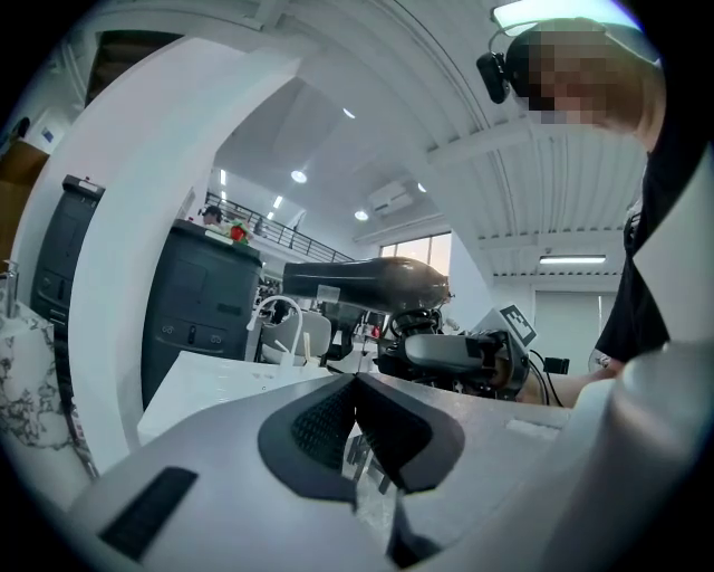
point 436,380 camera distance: 15.1cm
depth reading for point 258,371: 65.4cm
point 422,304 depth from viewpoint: 21.3cm
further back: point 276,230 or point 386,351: point 276,230
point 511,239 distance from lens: 223.4cm
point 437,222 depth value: 521.7cm
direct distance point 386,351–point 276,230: 693.5cm
